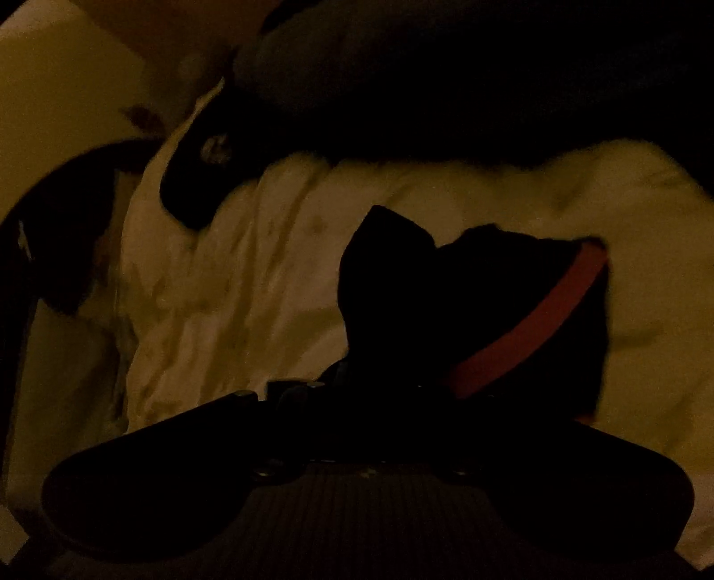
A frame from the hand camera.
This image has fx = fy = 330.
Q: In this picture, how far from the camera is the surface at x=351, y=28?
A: About 18.4 cm from the camera.
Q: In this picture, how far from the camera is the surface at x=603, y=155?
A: About 20.6 cm from the camera.
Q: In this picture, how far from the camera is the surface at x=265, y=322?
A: About 33.5 cm from the camera.
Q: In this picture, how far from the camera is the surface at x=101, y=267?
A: About 76.8 cm from the camera.
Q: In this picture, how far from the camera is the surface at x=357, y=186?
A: About 31.2 cm from the camera.
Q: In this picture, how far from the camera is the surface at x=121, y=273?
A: About 55.6 cm from the camera.
